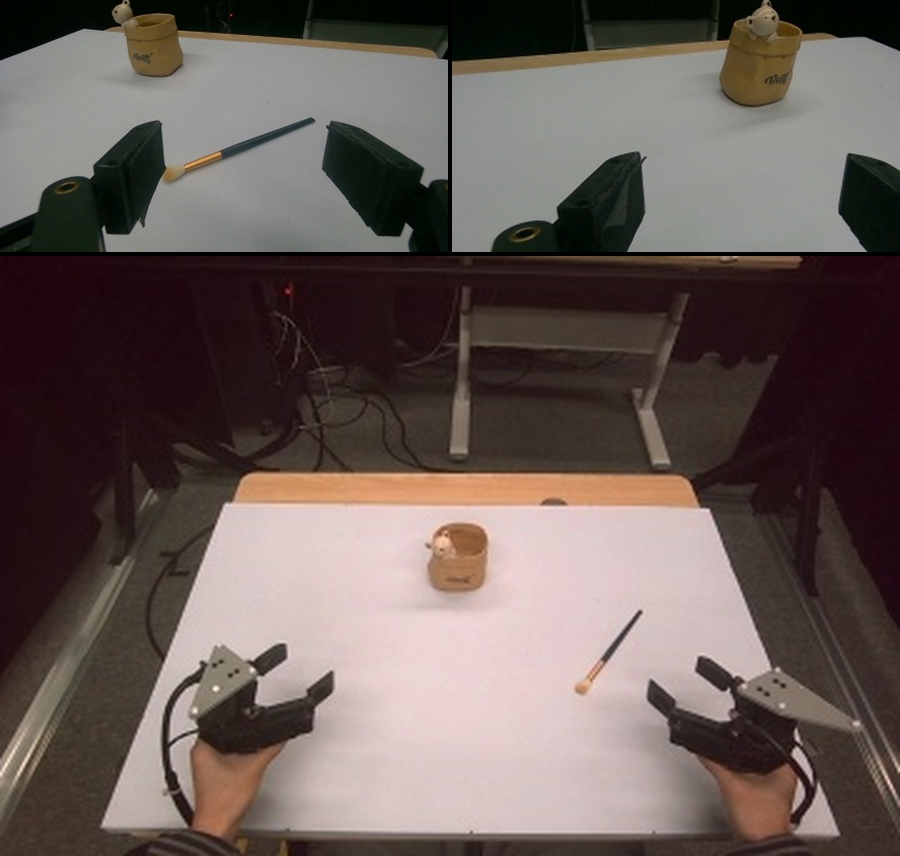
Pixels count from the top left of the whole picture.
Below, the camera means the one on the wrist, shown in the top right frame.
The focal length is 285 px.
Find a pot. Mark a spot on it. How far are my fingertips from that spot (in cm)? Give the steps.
Where the fingertips would meet: at (738, 176), depth: about 11.4 cm
Pot: at (759, 63), depth: about 29.7 cm
Ahead = object depth - fingertip depth = 29.7 - 11.4 = 18.3 cm
Right of the fingertips: about 3.7 cm
Down from the fingertips: about -10.6 cm
Total distance = sqrt(ahead^2 + right^2 + down^2) = sqrt(18.3^2 + 3.7^2 + (-10.6)^2) = 21.5 cm
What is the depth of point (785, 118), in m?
0.318
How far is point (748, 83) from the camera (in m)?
0.310
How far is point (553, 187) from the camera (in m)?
0.205
